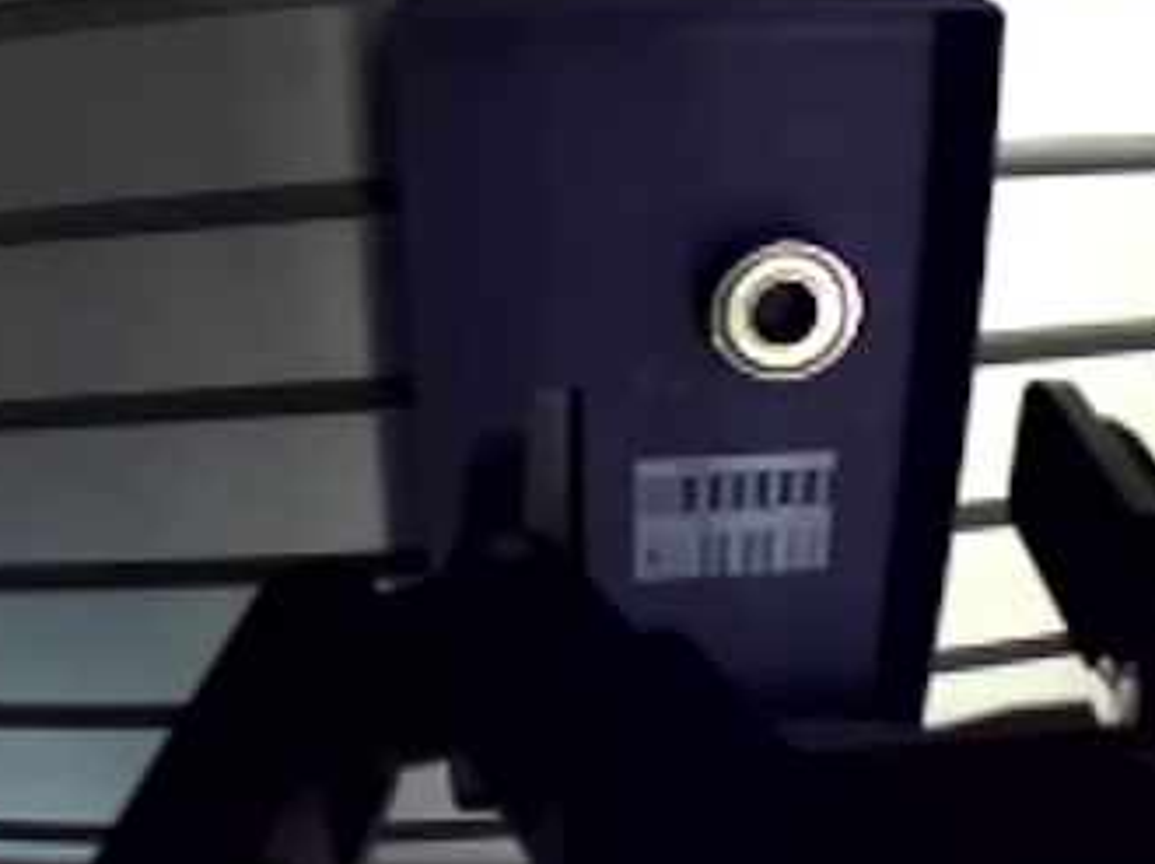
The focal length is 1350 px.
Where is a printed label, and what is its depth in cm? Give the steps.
Location: (740, 515)
Opposite edges: (636, 520), (832, 513)
Apparent size = sqrt((832 - 636)^2 + (520 - 513)^2) = 196 px
Physical size: about 5.0 cm
Depth = focal length * physical size / apparent size = 1350 * 5.0 / 196 = 34.4 cm
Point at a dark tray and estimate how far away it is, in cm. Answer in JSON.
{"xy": [526, 187], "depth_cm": 29.8}
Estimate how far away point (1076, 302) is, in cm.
32.3
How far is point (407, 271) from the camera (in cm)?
31.1
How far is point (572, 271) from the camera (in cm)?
30.6
